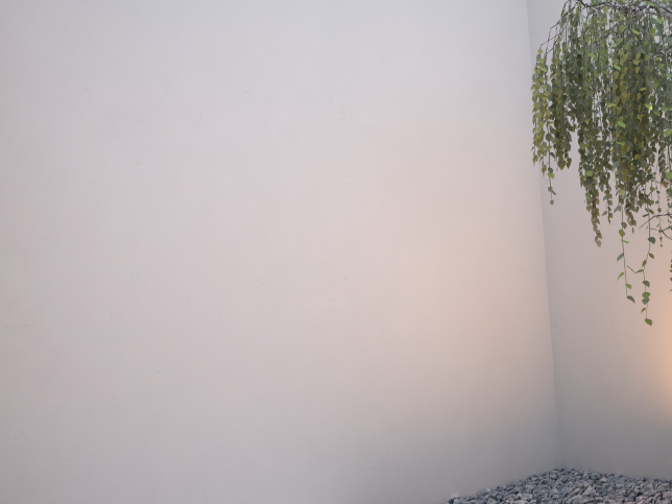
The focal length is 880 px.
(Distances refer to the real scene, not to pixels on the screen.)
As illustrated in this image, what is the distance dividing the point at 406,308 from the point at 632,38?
2.36 metres

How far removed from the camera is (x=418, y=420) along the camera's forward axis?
15.6 ft

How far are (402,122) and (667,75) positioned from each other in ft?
7.31

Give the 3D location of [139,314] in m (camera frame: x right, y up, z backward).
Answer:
(-0.76, -0.27, -4.16)

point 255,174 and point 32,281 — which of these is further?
point 255,174

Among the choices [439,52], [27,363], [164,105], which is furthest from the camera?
[439,52]

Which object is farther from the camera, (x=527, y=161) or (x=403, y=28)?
(x=527, y=161)

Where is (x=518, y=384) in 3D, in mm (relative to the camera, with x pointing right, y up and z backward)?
(1011, -764, -5091)

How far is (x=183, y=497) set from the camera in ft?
13.7

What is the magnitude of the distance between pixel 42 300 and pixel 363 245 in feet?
4.58

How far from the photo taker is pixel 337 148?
4.67 metres

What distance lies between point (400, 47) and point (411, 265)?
3.75ft

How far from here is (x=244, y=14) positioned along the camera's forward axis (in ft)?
14.8

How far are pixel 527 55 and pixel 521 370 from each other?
6.19 feet

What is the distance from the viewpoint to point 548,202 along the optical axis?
5242 mm

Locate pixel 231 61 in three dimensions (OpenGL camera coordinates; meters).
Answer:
(-0.44, 0.85, -4.46)

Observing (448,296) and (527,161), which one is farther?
(527,161)

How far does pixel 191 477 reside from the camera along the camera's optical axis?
419cm

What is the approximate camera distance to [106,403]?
407 cm

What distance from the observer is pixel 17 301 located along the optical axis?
397 cm

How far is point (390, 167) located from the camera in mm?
4809

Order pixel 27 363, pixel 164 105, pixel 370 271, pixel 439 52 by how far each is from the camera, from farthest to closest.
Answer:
pixel 439 52 > pixel 370 271 > pixel 164 105 > pixel 27 363

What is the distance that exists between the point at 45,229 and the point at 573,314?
8.64ft
